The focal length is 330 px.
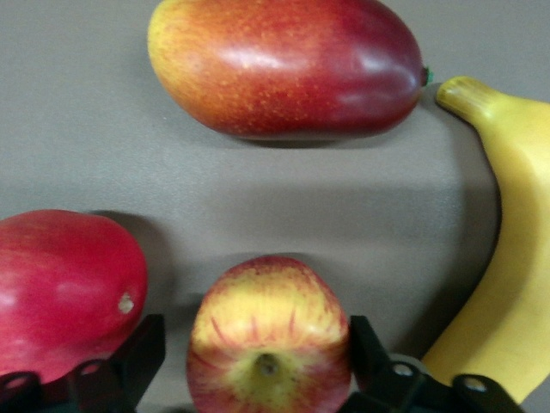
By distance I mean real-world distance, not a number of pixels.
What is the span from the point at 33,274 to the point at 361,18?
15.2 cm

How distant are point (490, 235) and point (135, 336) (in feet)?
0.61

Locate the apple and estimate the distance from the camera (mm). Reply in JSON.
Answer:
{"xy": [267, 344], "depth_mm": 121}

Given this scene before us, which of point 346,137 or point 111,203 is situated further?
point 111,203

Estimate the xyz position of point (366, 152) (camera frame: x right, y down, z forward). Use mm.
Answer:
(48, -31, 181)

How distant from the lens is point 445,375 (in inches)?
6.28

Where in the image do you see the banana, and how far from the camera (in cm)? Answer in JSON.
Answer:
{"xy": [507, 259], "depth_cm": 16.5}

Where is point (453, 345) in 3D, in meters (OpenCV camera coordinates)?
(0.088, 0.068, 0.166)

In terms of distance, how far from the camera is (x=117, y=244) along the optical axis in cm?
14.5

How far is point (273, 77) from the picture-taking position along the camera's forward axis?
0.13 metres

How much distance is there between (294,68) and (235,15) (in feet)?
0.10

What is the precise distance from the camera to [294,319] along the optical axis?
0.399 feet

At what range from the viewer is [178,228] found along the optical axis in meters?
0.18

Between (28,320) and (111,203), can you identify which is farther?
(111,203)

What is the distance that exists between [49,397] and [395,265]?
16.1 centimetres

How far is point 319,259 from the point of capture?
0.604 ft

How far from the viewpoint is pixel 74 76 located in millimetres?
179

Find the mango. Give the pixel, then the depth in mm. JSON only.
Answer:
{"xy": [287, 64], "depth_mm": 124}

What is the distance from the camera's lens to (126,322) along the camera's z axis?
14.3 centimetres

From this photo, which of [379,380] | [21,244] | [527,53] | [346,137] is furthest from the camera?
[527,53]
